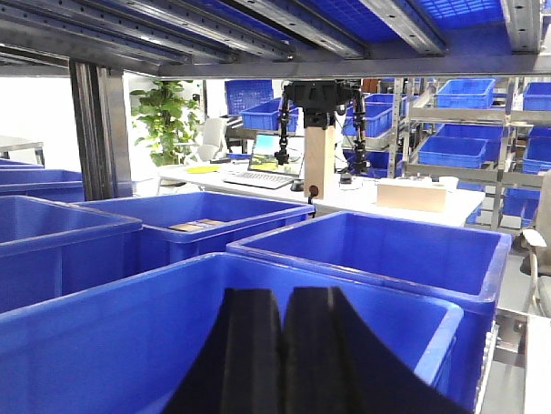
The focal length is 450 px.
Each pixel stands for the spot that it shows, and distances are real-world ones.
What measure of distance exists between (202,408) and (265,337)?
2.3 cm

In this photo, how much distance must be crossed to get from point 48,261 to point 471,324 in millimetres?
498

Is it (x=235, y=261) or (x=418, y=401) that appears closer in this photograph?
(x=418, y=401)

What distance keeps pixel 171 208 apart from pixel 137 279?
1.950ft

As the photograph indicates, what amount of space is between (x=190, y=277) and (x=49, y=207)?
388mm

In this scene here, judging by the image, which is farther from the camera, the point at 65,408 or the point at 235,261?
the point at 235,261

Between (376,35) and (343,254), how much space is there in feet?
1.44

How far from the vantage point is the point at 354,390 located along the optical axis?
0.08 m

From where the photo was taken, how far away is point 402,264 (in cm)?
89.9

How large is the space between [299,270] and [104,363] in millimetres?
234

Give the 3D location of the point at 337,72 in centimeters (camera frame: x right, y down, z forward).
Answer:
(12.1, -26.4, 87.2)

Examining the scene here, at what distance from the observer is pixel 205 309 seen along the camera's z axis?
1.878ft

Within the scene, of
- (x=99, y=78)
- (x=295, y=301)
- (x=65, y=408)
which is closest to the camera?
(x=295, y=301)

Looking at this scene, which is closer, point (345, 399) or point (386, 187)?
point (345, 399)

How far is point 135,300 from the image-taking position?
0.46m

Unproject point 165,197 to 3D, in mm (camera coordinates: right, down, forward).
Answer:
(-256, -21, 1048)

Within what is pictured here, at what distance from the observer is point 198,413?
0.244 ft

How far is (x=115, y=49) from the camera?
952 millimetres

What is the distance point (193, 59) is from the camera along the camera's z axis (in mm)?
1045

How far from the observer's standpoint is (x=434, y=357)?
0.34 meters

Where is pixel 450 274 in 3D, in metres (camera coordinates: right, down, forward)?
(0.330, 0.127, 0.853)

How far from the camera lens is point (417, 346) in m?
0.48

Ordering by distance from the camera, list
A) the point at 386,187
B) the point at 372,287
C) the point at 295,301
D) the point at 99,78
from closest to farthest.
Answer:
the point at 295,301
the point at 372,287
the point at 99,78
the point at 386,187
